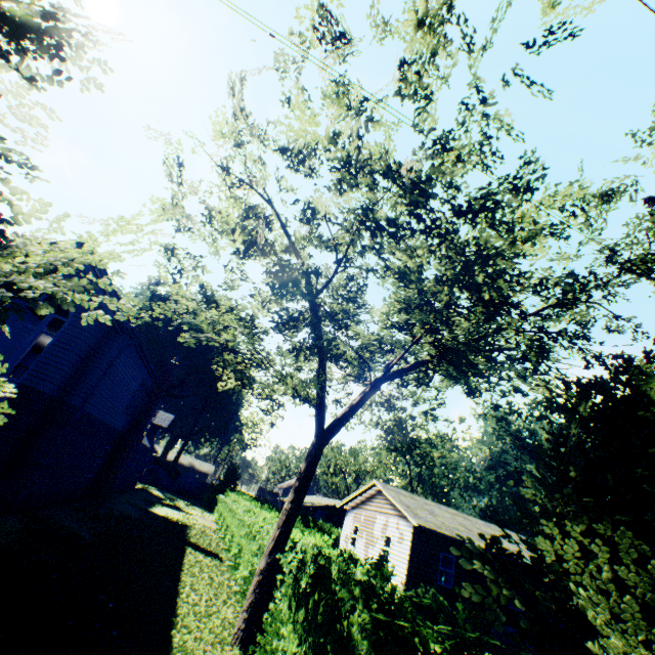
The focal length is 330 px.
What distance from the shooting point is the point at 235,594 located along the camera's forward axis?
10.2m

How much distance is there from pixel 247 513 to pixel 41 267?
696 inches

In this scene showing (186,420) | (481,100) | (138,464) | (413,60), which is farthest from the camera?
(186,420)

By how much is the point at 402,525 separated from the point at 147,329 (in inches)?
2094

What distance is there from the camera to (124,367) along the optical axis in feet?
49.3

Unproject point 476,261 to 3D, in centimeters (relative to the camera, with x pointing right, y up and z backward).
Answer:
(262, 116, -576)

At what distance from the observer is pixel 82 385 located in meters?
12.2

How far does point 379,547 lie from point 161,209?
916 inches

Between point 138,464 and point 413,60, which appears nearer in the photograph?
point 413,60

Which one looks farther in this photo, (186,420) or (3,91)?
(186,420)

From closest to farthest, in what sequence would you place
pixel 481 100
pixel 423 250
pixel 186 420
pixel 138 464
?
pixel 481 100 → pixel 423 250 → pixel 138 464 → pixel 186 420

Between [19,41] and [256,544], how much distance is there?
541 inches

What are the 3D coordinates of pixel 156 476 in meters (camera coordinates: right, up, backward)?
(-21.56, -18.73, -41.19)

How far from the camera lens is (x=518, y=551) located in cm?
289

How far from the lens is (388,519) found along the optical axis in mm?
22016

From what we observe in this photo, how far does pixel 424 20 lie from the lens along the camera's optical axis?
17.8 ft

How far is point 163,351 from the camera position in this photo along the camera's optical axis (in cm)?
5747

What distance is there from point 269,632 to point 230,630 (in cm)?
214

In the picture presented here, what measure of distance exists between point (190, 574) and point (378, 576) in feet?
25.9

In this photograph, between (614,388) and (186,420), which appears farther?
(186,420)

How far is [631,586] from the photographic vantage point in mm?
2508

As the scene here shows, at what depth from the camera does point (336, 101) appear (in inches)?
258

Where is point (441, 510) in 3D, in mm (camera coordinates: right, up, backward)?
(8363, -13387, -24000)
